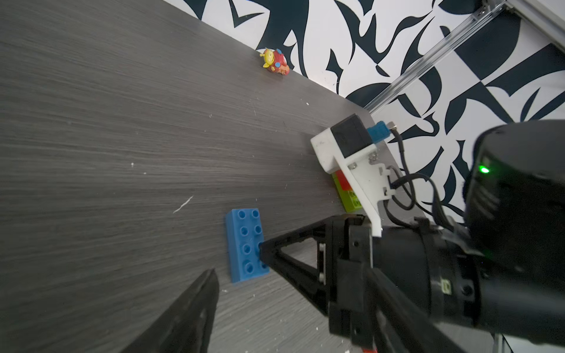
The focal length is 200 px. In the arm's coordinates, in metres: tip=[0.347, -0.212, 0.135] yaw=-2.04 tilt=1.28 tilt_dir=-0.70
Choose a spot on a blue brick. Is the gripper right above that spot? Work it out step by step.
Blue brick: pixel (244, 227)
Spot straight below the gripper: (202, 314)
Error right in the image ≈ 0.015 m
Error up in the image ≈ 0.068 m
Image right, in the arm's axes = (cos(yaw), sin(yaw)) = (cos(-2.04), sin(-2.04)) = (-0.452, -0.892)
Image up, in the arm's axes = (-sin(yaw), cos(yaw)) = (0.892, -0.452)
Move = error right × image right + error up × image up = 0.015 × (-0.452, -0.892) + 0.068 × (0.892, -0.452) = (0.054, -0.044) m
New position = tip + move = (0.347, -0.212) + (0.054, -0.044) = (0.401, -0.256) m
Distance to move = √(0.054² + (-0.044)²) = 0.070 m
Lined up (within 0.02 m)? 0.070 ≥ 0.02, so no
